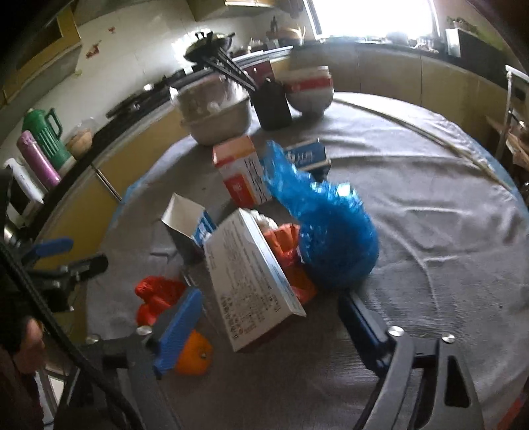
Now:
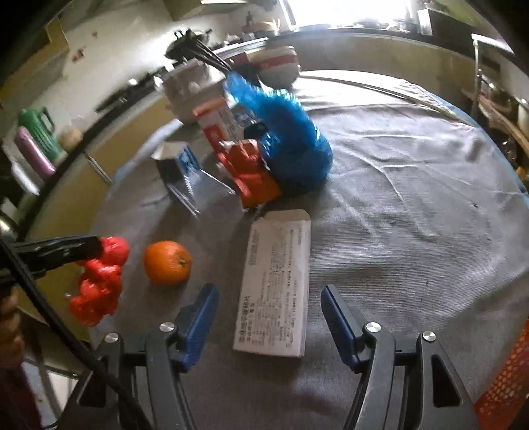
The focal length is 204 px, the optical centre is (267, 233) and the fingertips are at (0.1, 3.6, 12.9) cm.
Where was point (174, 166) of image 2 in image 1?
[189, 245]
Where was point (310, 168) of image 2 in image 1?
[353, 271]
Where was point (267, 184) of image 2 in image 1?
[301, 283]
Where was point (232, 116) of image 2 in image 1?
[259, 167]
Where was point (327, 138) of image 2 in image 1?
[370, 215]
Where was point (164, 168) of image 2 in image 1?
[177, 237]
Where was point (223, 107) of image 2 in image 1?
[249, 155]
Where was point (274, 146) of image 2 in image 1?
[316, 248]
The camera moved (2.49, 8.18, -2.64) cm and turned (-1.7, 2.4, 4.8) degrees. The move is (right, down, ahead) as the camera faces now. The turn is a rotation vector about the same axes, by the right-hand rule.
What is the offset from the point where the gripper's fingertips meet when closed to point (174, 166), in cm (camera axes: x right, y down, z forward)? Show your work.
Match in image 1: (189, 245)
Lens distortion: too large to triangulate
Depth by eye: about 19.5 cm
Right of the camera: about -10.1 cm
Down from the camera: about -7.3 cm
Offset = (right, down, depth) - fingertips = (-10.1, -7.3, 19.5) - (0.1, 3.6, 12.9) = (-10.2, -10.9, 6.6) cm
If I closed now, would that point be between the fingertips? no
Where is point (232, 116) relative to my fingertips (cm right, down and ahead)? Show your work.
Match in image 1: (259, 167)
Lens distortion: too large to triangulate
Depth by eye: about 24.7 cm
Right of the camera: about -5.0 cm
Down from the camera: about -16.3 cm
Offset = (right, down, depth) - fingertips = (-5.0, -16.3, 24.7) - (0.1, 3.6, 12.9) = (-5.1, -19.9, 11.8) cm
If I closed now, would that point be between the fingertips? no
